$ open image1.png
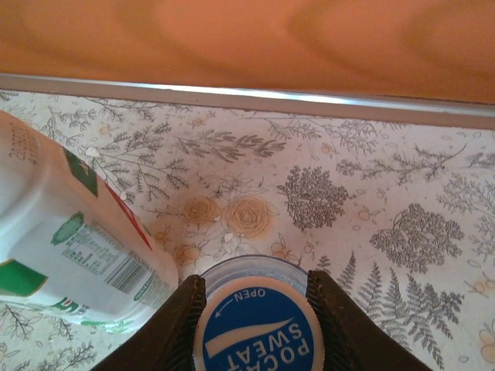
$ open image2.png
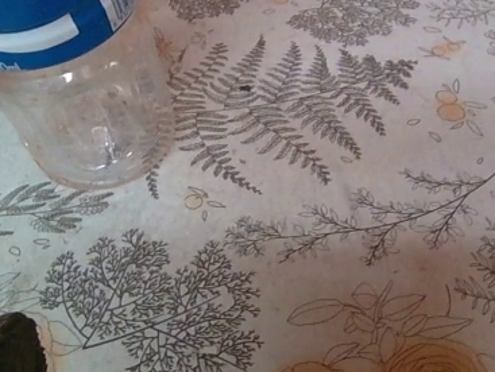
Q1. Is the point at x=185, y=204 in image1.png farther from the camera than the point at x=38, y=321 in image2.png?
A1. Yes.

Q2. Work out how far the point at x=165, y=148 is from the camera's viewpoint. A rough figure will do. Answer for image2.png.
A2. Roughly 234 mm.

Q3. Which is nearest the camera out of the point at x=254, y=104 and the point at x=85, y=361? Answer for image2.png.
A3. The point at x=85, y=361.

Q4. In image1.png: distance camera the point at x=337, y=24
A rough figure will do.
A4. Roughly 278 mm.

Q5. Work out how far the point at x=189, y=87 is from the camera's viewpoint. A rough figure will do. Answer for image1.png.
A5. Roughly 343 mm.

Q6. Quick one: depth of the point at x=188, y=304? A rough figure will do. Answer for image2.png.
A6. Roughly 193 mm.

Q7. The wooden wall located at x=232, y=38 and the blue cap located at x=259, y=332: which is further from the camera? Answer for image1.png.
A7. The wooden wall.

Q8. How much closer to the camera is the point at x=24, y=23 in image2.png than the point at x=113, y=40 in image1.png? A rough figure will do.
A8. 167 mm.

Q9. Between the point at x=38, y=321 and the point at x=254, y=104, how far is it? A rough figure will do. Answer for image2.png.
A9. Roughly 129 mm.

